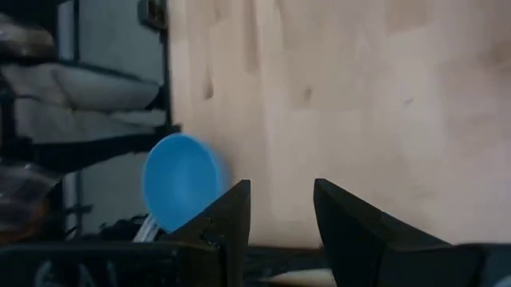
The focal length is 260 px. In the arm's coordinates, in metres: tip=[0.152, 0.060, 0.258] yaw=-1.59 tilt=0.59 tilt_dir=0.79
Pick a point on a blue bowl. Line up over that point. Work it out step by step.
Blue bowl: at (180, 191)
Going straight down, the gripper lands at: (351, 165)
Error right in the picture ≈ -0.278 m
Error up in the picture ≈ -0.049 m
Picture right, in the arm's axes = (cos(yaw), sin(yaw)) = (cos(-1.59), sin(-1.59)) = (-0.019, -1.000)
Picture up, in the arm's axes = (-sin(yaw), cos(yaw)) = (1.000, -0.019)
Move = error right × picture right + error up × picture up = -0.278 × (-0.019, -1.000) + (-0.049) × (1.000, -0.019) = (-0.044, 0.279) m
Goal = tip + move = (0.152, 0.060) + (-0.044, 0.279) = (0.108, 0.339) m
Distance to move = √((-0.044)² + 0.279²) = 0.282 m
Already lined up (within 0.02 m)? 0.282 ≥ 0.02, so no
